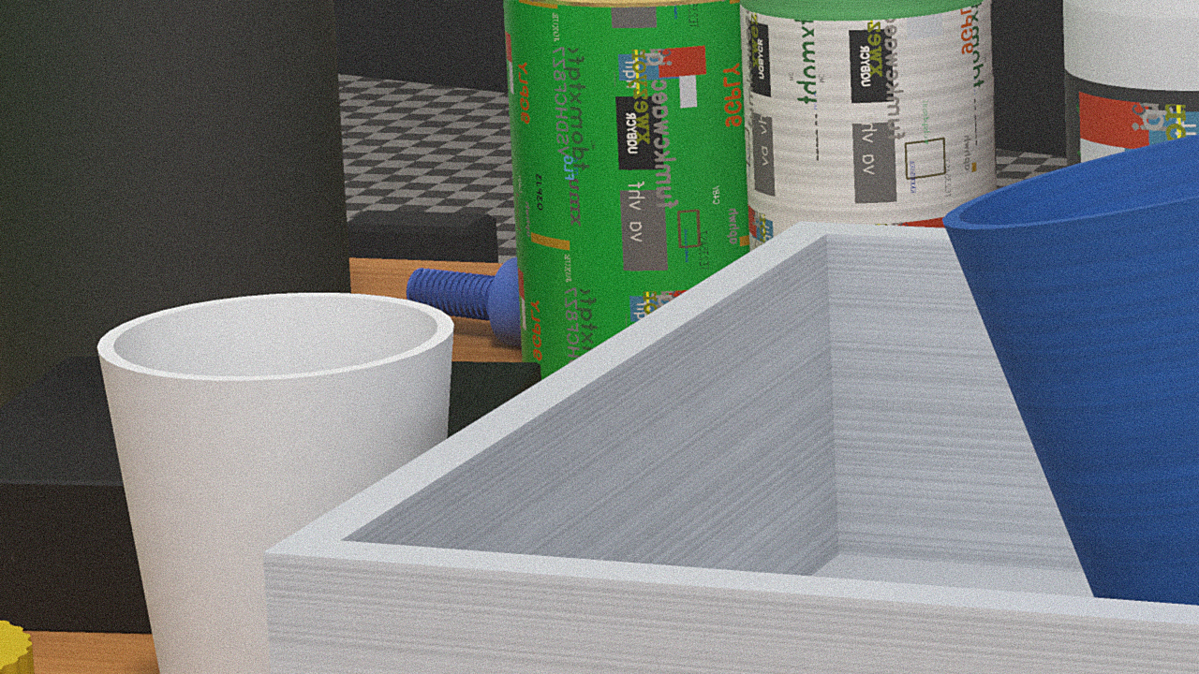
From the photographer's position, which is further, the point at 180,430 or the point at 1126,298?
the point at 180,430

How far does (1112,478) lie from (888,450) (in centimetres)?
25.0

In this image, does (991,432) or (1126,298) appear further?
(991,432)

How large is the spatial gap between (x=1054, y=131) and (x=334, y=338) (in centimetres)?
361.2

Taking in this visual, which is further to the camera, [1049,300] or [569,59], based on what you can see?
[569,59]

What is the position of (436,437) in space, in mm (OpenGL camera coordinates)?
(-31, -19, -991)

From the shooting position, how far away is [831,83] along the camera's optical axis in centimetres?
119.2

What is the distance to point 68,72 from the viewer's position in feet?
4.131

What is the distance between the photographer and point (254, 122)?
1.267 m

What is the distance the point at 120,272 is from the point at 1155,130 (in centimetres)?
26.7

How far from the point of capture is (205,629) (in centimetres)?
98.6

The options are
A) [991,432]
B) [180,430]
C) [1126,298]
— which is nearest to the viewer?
[1126,298]

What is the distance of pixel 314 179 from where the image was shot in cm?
128.5

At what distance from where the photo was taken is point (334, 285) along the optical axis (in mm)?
1298

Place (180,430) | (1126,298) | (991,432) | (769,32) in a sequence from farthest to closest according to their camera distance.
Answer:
(769,32) > (991,432) > (180,430) > (1126,298)

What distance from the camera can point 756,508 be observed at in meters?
1.096

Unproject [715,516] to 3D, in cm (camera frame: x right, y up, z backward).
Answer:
(2.4, -3.7, -107.4)

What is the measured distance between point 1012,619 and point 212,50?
45.0 cm

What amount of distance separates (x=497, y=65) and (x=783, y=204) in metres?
3.802

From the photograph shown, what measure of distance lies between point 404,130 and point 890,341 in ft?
12.267

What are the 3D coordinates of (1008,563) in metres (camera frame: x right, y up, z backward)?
(0.088, -0.049, -1.127)

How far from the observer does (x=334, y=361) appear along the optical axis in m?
1.027

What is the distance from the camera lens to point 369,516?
927 millimetres
